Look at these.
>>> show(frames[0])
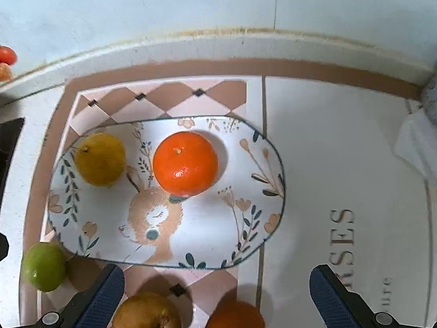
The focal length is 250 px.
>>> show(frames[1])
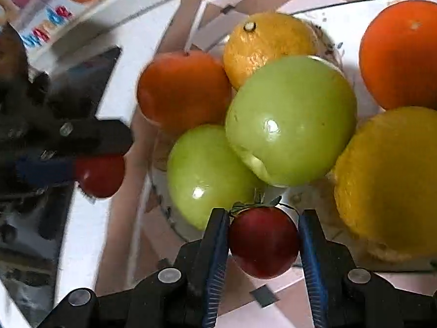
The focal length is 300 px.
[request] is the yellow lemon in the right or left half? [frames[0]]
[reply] left
